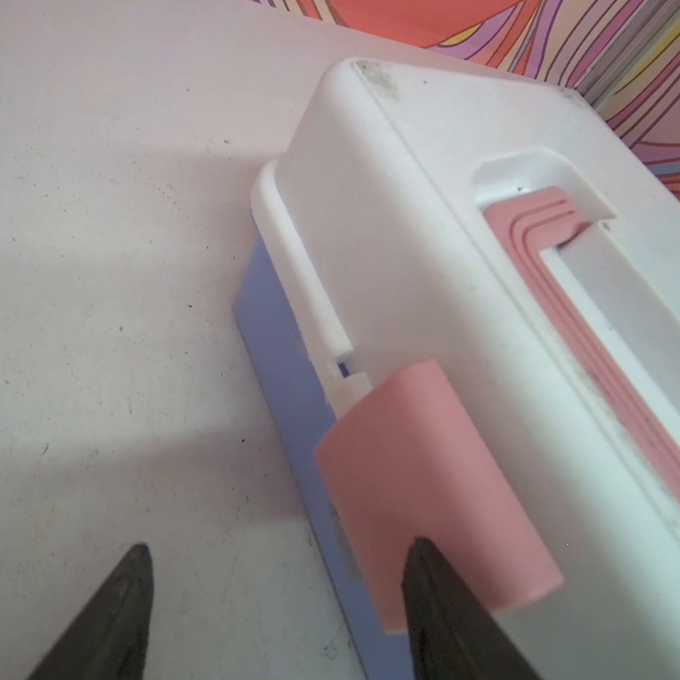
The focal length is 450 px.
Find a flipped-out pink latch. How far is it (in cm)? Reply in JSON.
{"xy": [412, 474], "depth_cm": 9.6}
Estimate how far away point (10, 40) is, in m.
0.30
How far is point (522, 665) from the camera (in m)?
0.06
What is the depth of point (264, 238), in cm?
16.6
